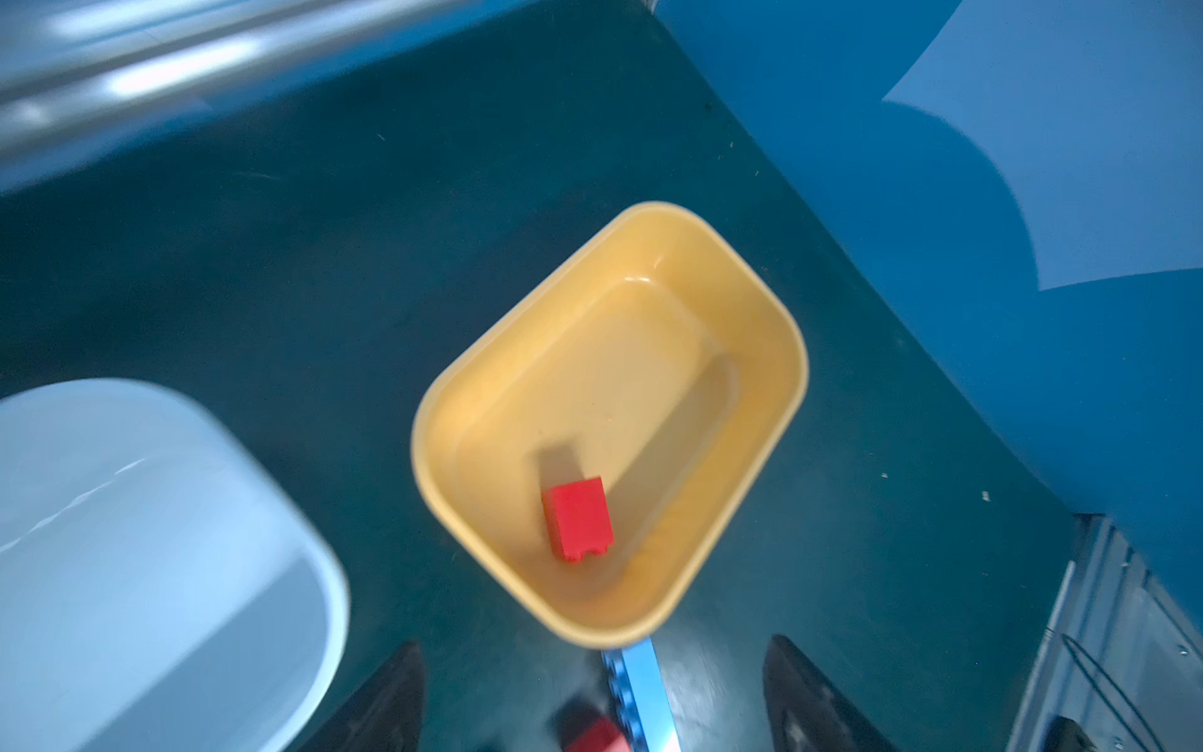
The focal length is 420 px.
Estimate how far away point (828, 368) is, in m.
0.37
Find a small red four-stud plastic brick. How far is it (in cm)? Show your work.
Location: (574, 507)
Edges: (548, 528), (609, 514)
Apparent span = sqrt((609 - 548)^2 + (528 - 514)^2) = 63 px
True span: about 3.6 cm
Distance = focal length * true span / apparent span = 420 * 3.6 / 63 = 24.0 cm
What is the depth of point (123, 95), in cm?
24.2
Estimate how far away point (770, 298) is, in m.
0.30
